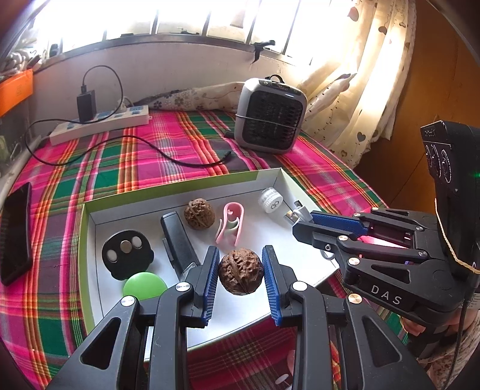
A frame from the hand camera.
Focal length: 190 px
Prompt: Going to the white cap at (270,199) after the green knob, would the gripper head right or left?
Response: Right.

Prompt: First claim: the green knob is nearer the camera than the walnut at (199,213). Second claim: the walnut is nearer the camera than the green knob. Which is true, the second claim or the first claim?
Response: The first claim.

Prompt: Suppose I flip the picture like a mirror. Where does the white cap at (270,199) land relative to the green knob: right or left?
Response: Left.

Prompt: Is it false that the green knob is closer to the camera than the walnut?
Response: No.

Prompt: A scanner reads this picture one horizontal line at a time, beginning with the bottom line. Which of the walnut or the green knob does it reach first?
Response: The green knob.

